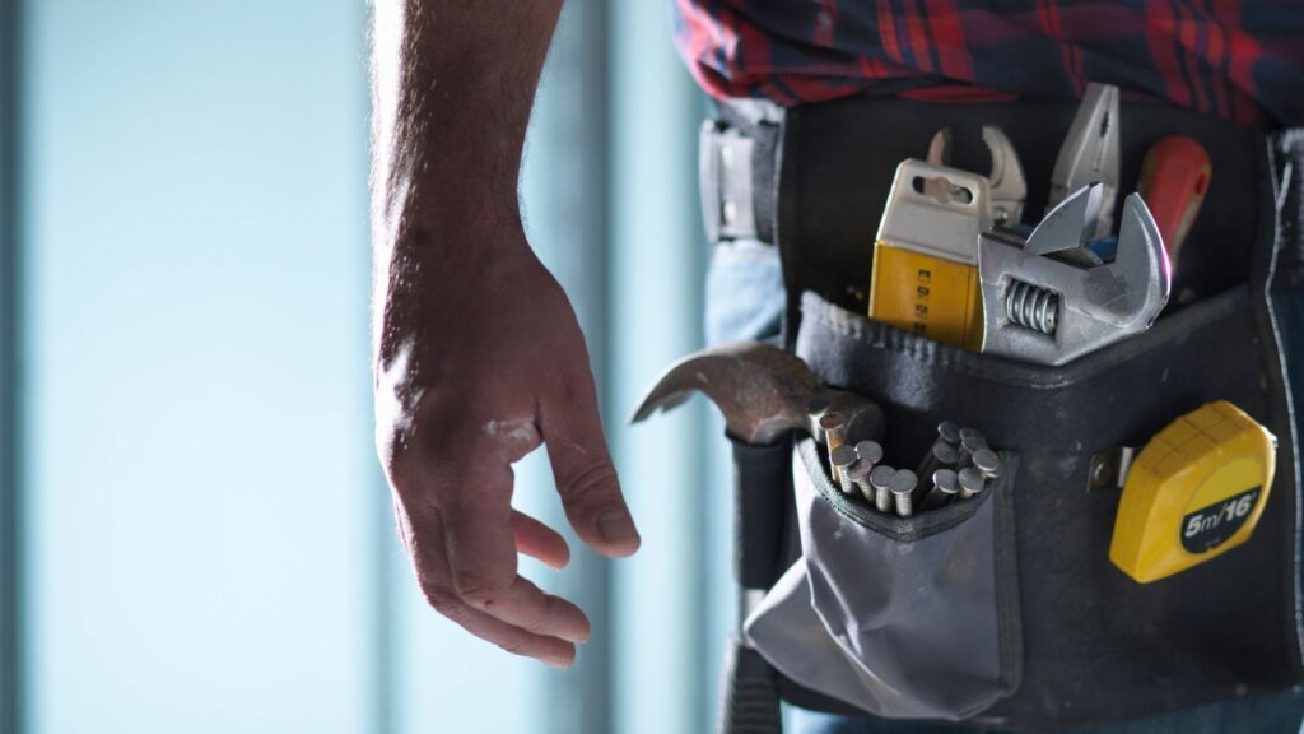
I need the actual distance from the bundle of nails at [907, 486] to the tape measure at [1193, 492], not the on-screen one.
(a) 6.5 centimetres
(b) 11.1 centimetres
b

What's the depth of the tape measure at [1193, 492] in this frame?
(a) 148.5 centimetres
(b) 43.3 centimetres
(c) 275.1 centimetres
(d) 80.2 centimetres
d

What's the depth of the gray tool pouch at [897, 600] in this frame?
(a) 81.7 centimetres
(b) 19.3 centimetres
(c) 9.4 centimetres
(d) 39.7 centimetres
a

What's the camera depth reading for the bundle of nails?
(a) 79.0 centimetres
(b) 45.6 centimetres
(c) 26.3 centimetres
a

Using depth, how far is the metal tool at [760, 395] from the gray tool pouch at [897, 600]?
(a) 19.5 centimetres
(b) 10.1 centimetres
b

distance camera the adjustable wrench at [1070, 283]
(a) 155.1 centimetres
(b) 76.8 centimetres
b

